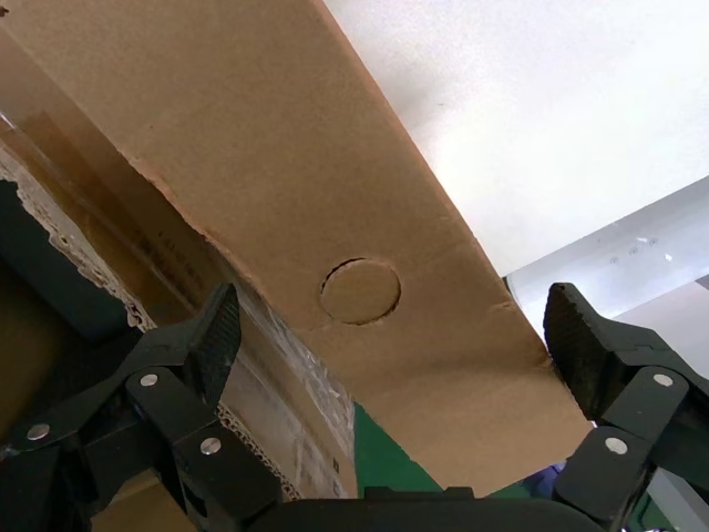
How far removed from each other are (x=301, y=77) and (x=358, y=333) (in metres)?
0.068

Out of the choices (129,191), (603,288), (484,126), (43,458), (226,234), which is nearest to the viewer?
(43,458)

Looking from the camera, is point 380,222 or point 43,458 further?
point 380,222

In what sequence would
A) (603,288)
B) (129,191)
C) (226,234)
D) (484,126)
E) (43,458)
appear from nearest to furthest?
1. (43,458)
2. (226,234)
3. (129,191)
4. (484,126)
5. (603,288)

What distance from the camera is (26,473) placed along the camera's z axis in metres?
0.082

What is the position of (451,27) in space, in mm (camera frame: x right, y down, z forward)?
(55, -135, 274)

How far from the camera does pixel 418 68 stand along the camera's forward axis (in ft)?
0.934

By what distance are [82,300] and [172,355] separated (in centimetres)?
37.8

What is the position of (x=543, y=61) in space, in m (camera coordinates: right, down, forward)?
(0.113, -0.122, 0.288)

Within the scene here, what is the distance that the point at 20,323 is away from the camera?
1.362 ft

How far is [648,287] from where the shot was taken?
1000 millimetres

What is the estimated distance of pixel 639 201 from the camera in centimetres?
34.2

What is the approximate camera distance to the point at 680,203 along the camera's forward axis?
0.908 m

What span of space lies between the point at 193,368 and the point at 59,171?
8.8 centimetres

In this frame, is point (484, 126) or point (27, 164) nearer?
point (27, 164)

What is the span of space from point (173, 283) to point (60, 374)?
0.326 meters

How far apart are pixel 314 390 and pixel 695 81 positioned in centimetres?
29.9

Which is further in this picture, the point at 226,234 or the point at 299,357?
the point at 299,357

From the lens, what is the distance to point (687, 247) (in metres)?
0.958

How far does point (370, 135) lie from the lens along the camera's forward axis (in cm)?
10.8

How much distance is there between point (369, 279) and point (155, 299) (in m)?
0.088

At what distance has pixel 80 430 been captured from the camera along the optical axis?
93mm

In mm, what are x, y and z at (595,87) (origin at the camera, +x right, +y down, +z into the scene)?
(150, -111, 299)
